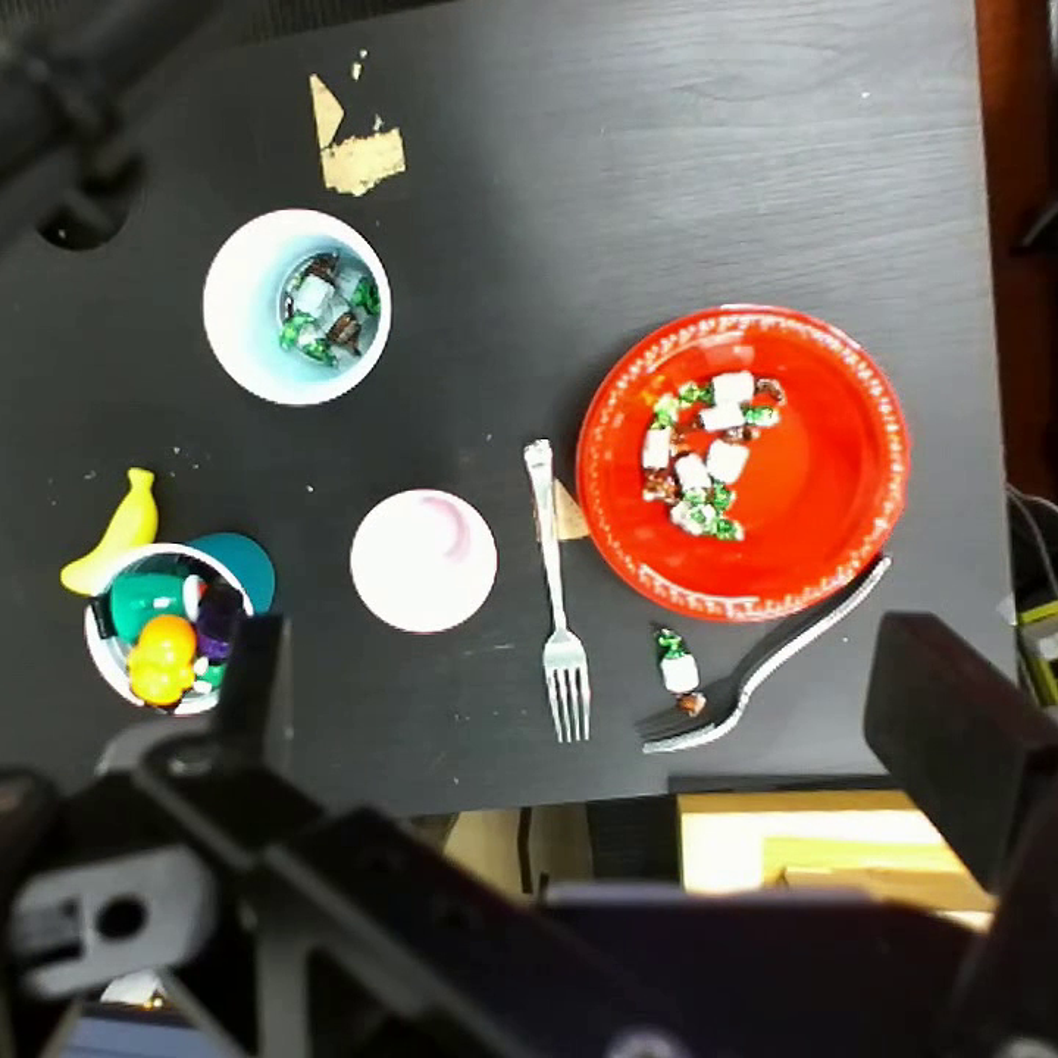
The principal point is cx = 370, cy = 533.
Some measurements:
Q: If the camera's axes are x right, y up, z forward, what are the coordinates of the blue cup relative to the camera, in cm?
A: (-7.4, 11.9, 58.6)
